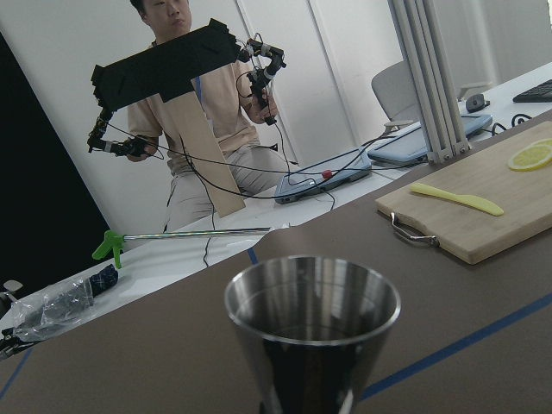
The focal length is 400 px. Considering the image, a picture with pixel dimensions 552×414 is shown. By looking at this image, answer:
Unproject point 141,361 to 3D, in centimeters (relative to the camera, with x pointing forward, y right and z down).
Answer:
(50.3, -17.0, 19.2)

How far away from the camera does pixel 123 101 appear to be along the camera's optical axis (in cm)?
116.4

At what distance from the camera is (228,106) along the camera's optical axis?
1.71 metres

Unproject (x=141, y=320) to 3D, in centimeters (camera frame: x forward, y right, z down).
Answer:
(60.7, -20.4, 16.8)

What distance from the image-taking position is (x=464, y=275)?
0.42 metres

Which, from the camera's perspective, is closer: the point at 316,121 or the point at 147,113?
the point at 147,113

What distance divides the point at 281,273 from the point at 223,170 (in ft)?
3.44

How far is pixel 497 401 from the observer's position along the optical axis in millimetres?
281

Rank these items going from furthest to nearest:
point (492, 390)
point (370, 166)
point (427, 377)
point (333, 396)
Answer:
point (370, 166), point (427, 377), point (492, 390), point (333, 396)

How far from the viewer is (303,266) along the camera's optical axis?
23.9 cm

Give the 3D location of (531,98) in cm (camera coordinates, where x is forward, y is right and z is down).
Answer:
(117.7, 75.2, -32.6)

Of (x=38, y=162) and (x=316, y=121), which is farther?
(x=316, y=121)

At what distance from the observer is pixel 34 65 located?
86.77 inches

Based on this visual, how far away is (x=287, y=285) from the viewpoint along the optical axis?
0.783 ft

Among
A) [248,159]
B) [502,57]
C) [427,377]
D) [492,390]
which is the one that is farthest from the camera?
[502,57]

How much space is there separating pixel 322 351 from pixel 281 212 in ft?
3.11

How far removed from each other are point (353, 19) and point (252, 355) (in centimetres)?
274.8

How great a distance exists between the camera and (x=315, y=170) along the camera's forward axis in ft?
4.19

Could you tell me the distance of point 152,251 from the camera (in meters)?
1.26

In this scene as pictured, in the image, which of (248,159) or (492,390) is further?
(248,159)

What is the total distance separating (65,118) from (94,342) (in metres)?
2.07

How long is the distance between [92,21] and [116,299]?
1.88 metres

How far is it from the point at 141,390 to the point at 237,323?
12.56 inches
